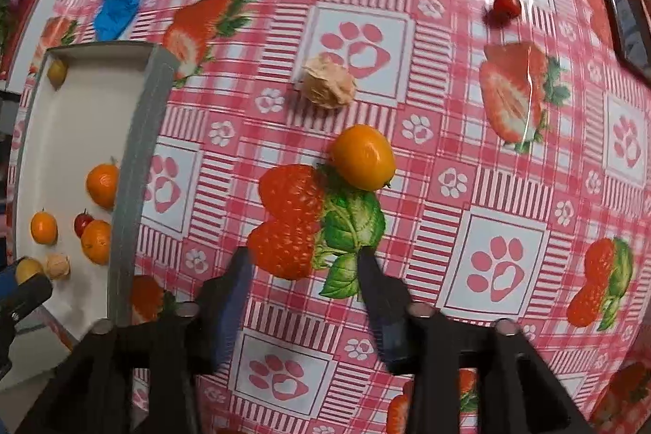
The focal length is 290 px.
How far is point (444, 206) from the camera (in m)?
0.17
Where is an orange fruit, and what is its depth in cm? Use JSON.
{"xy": [363, 158], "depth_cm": 15.2}
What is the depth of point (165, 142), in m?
0.21
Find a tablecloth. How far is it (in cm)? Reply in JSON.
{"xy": [506, 262], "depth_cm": 15.3}
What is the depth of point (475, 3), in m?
0.16
